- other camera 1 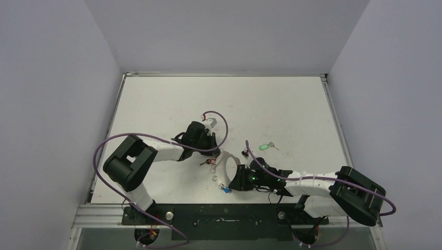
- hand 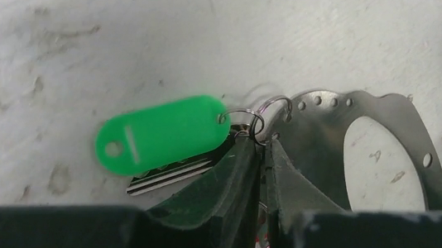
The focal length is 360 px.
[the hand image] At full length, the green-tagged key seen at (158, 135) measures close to 4.5cm.
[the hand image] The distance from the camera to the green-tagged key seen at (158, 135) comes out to 12.9cm.
